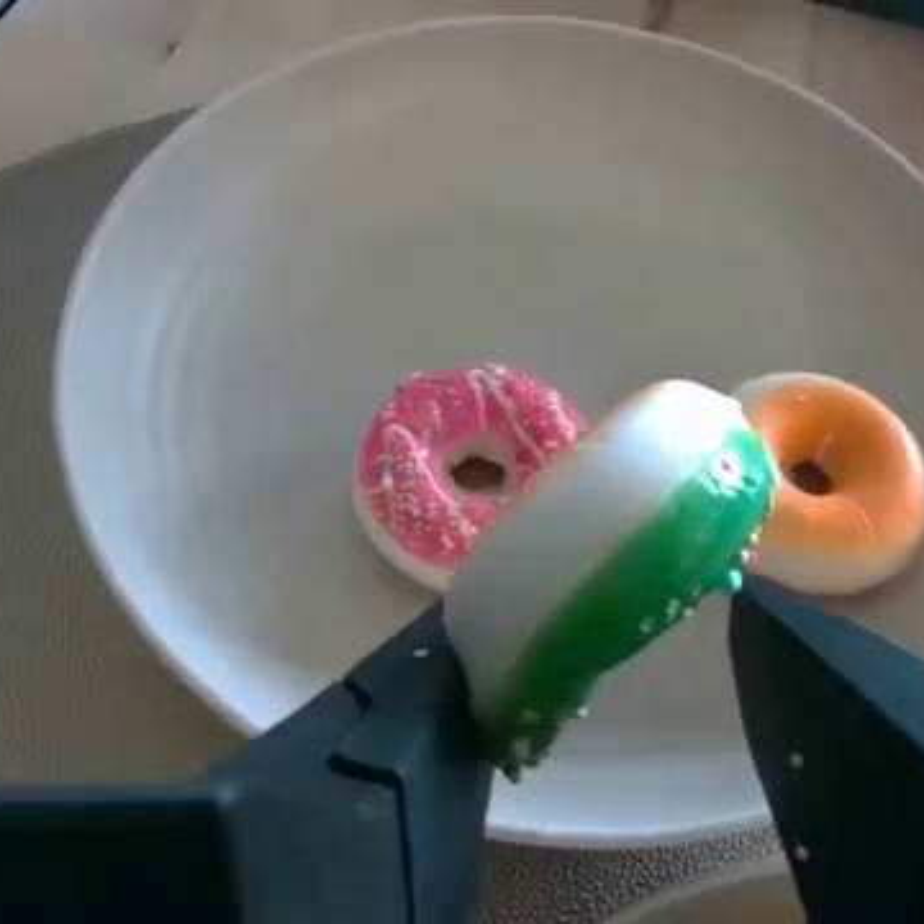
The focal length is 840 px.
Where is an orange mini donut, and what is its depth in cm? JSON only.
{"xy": [840, 481], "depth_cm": 18.0}
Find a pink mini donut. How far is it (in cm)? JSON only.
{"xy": [460, 468], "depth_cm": 17.5}
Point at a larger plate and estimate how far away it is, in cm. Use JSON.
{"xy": [229, 306], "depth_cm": 18.8}
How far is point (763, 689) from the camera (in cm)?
9.3
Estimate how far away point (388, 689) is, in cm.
7.3
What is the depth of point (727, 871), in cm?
14.6
